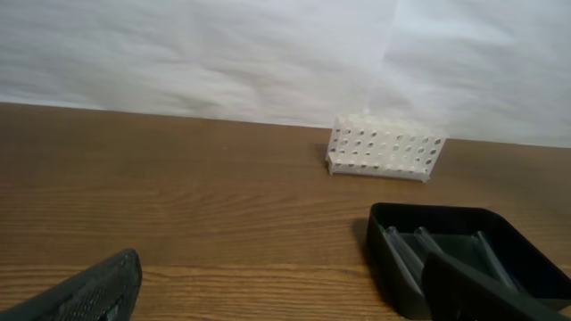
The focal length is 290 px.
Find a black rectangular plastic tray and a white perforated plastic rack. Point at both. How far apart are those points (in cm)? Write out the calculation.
Black rectangular plastic tray: pixel (451, 222), depth ≈ 37.7 cm
White perforated plastic rack: pixel (379, 147), depth ≈ 48.1 cm
Gap in the image plane ≈ 11.9 cm
Depth gap = 48.1 - 37.7 = 10.4 cm
Straight-line distance = sqrt(gap in the image plane^2 + depth gap^2) = sqrt(11.9^2 + 10.4^2) = 15.8 cm
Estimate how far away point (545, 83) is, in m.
0.652
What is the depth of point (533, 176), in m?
0.590
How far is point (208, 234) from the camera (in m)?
0.337
